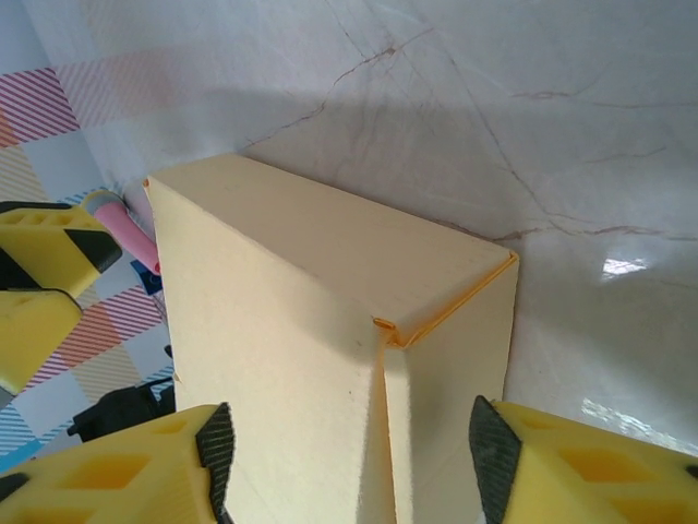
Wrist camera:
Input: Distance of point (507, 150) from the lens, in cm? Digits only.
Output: 9.1
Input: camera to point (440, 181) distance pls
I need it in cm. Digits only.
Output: 11.0
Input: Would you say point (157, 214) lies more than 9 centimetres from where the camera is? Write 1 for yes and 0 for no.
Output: 1
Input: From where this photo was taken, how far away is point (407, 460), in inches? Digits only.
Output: 3.8
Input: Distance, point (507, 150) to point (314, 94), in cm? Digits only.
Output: 7.0
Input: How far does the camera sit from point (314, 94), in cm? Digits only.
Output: 13.7
